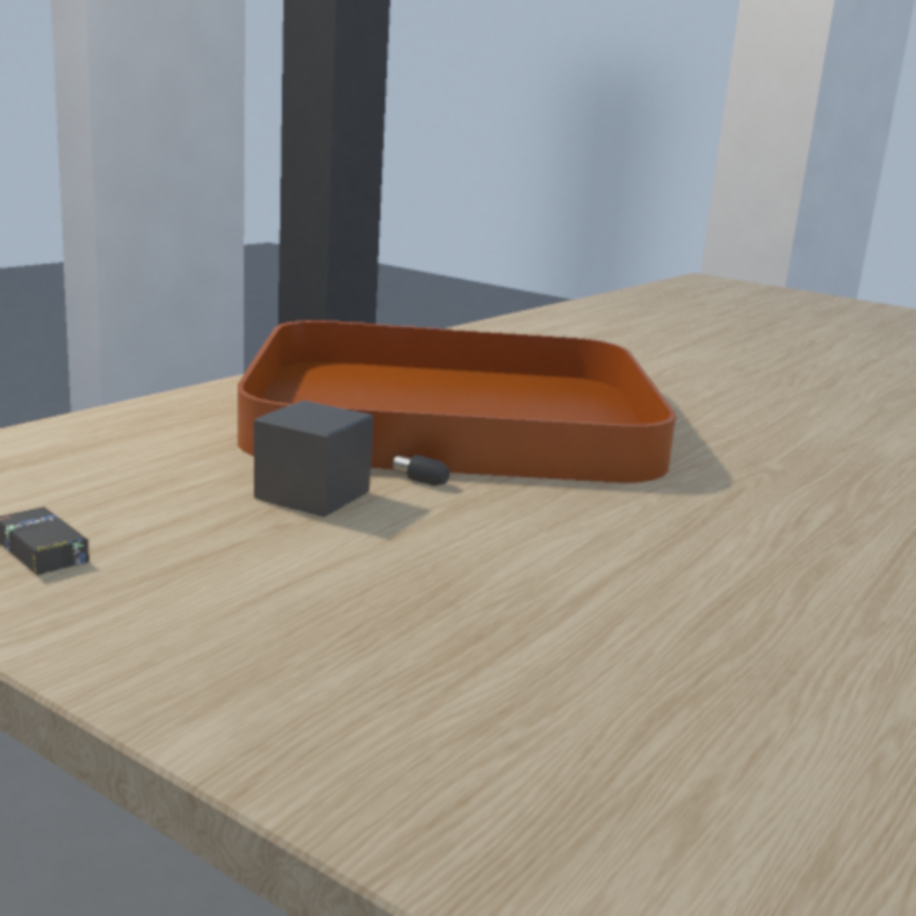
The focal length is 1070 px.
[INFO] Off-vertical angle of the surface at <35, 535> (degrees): 89°
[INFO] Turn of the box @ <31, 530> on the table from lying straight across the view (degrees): 47°
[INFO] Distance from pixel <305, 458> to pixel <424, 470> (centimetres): 9.3 cm
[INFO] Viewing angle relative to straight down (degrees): 71°
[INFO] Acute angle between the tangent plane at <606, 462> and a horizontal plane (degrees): 90°
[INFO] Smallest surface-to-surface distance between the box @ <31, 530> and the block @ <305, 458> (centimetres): 11.9 cm
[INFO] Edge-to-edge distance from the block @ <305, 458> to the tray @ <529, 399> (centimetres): 2.2 cm
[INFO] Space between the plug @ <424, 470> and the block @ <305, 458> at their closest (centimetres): 3.1 cm
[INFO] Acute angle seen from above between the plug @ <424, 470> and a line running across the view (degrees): 30°
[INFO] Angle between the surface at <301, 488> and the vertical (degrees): 0°
